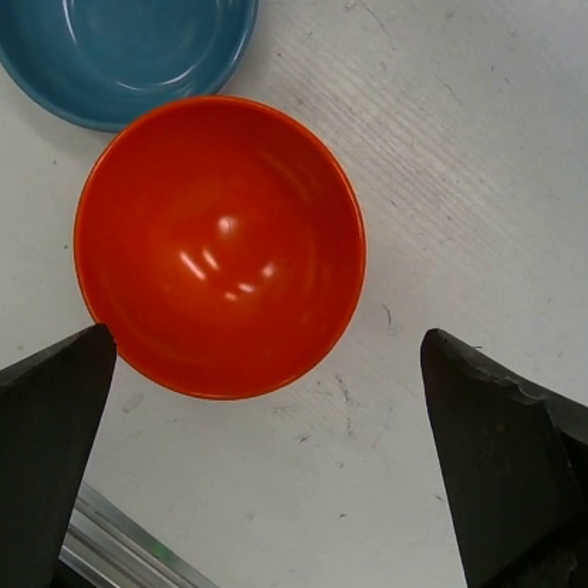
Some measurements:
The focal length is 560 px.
Swinging the camera left or right: which one points it more at the blue bowl near [112, 24]? Format: JSON Answer: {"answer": "left"}
If an object at the centre and the blue bowl near [112, 24] were listed from left to right, would the blue bowl near [112, 24] be listed after or before the centre object? Format: JSON Answer: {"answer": "before"}
